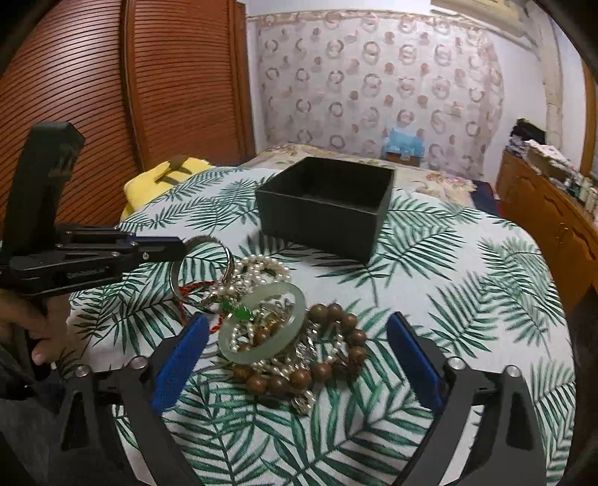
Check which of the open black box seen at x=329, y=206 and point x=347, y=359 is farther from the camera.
That would be the open black box seen at x=329, y=206.
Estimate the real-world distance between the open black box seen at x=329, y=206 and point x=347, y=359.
Somewhere around 13 centimetres.
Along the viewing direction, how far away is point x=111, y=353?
The depth is 14 centimetres.
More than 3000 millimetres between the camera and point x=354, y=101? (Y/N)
N
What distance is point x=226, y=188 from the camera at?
Its depth is about 38 centimetres.
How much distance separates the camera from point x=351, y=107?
Depth: 174 centimetres.
